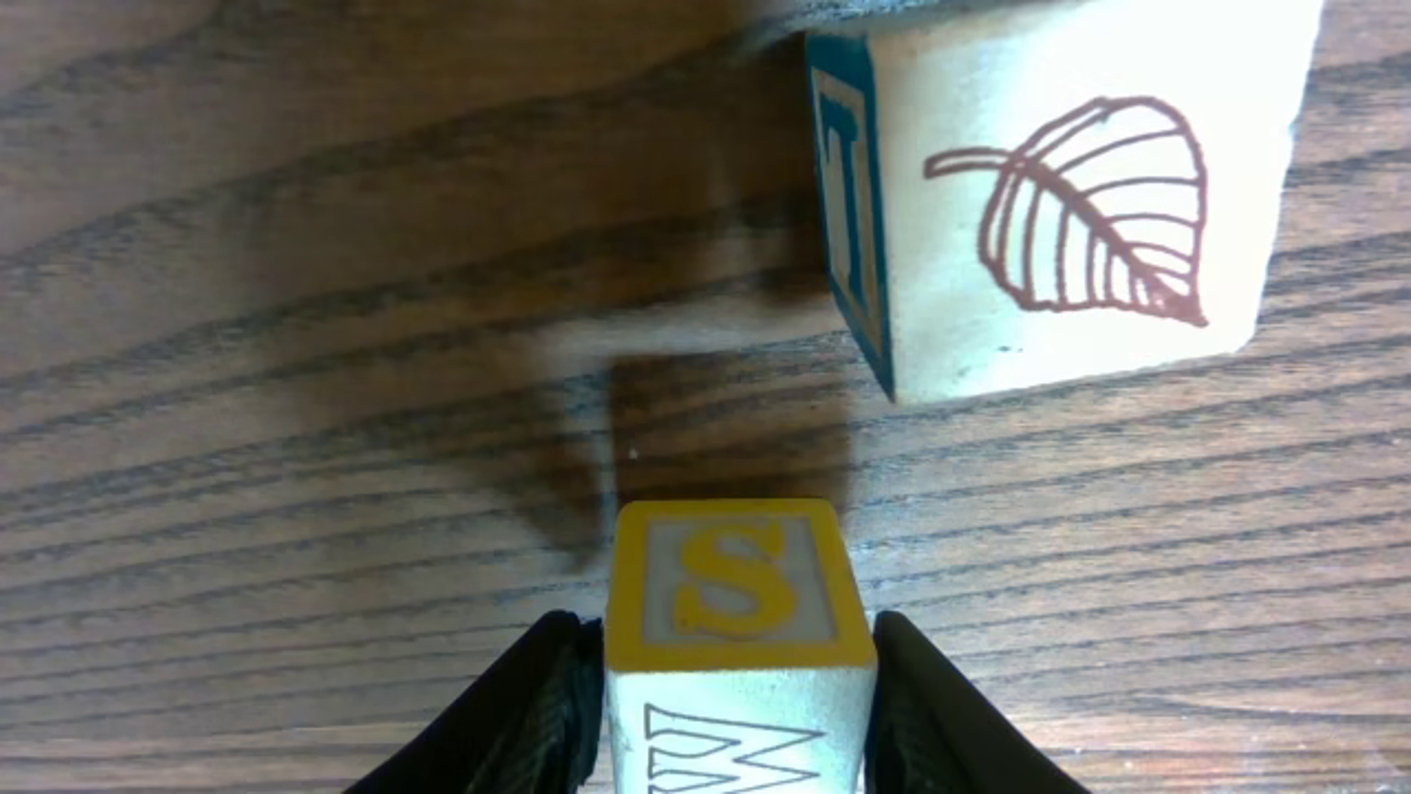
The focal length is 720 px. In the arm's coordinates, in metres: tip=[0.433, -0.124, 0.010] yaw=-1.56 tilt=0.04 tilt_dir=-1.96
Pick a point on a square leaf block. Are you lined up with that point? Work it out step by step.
Square leaf block: pixel (1083, 199)
Going straight down, the gripper lands at: (700, 651)
Error right in the image ≈ 0.028 m
Error up in the image ≈ 0.063 m
Image right, in the arm's axes = (cos(yaw), sin(yaw)) = (cos(-1.56), sin(-1.56)) = (0.011, -1.000)
Image up, in the arm's axes = (-sin(yaw), cos(yaw)) = (1.000, 0.011)
Move = error right × image right + error up × image up = 0.028 × (0.011, -1.000) + 0.063 × (1.000, 0.011) = (0.063, -0.027) m
Target = tip + move = (0.433, -0.124) + (0.063, -0.027) = (0.496, -0.151) m
Length of the move = √(0.063² + (-0.027)²) = 0.069 m
Lined up (within 0.02 m)? 0.069 ≥ 0.02, so no
